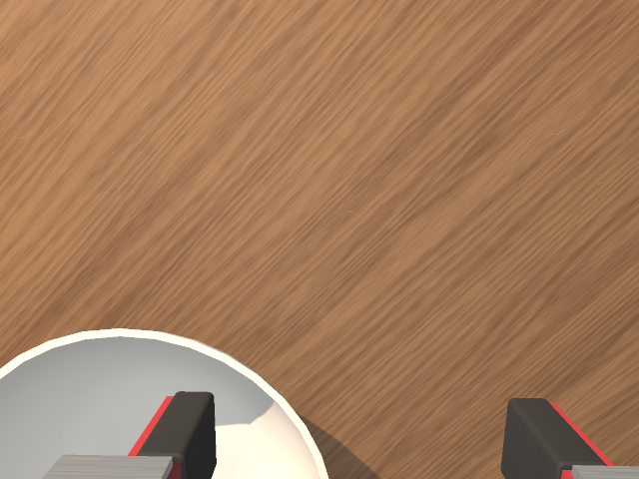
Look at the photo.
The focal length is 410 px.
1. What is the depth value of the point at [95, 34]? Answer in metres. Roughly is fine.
0.17
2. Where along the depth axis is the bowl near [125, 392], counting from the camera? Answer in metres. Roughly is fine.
0.19
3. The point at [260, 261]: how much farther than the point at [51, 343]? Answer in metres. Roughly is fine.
0.03
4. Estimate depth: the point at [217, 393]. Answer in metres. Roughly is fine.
0.19
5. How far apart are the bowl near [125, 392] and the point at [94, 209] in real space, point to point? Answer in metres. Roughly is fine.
0.08
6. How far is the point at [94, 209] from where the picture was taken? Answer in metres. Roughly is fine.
0.18
